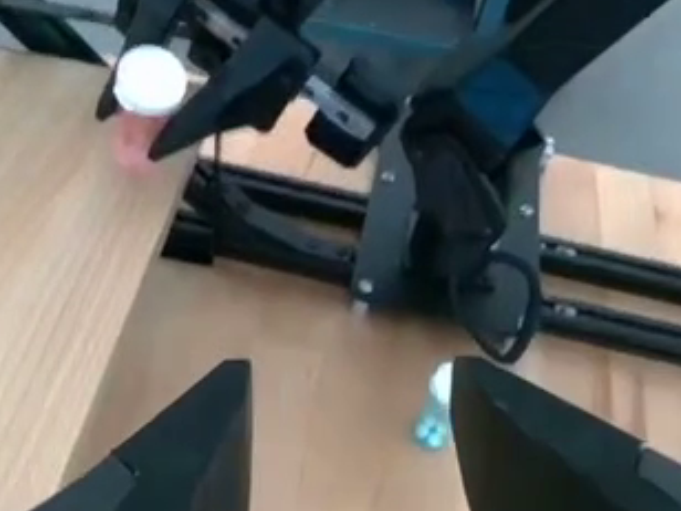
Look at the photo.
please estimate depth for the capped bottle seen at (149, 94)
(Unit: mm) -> ~284 millimeters.
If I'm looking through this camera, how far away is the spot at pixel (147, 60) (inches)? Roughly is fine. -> ~11 inches.
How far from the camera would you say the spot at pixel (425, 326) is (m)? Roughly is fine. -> ~0.50 meters.
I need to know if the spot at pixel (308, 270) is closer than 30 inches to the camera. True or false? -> True.
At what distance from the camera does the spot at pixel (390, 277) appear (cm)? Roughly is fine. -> ~49 centimeters.
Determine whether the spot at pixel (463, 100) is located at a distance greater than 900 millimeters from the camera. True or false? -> False.
